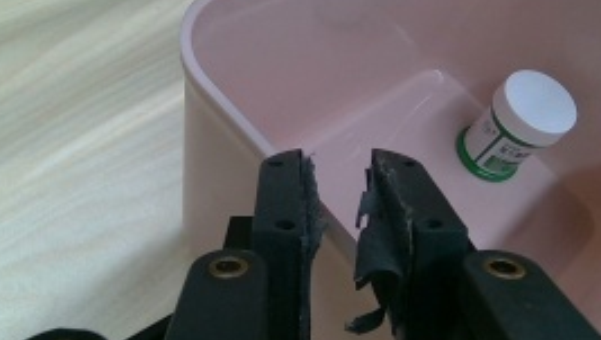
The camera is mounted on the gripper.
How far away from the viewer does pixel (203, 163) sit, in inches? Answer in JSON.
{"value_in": 5.9}
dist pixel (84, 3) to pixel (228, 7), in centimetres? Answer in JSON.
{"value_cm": 19.7}
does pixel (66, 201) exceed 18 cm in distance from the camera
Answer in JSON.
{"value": true}
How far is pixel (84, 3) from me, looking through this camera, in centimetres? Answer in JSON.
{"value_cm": 28.8}
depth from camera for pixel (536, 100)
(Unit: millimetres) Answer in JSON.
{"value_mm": 248}
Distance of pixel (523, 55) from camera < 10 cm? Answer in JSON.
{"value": false}
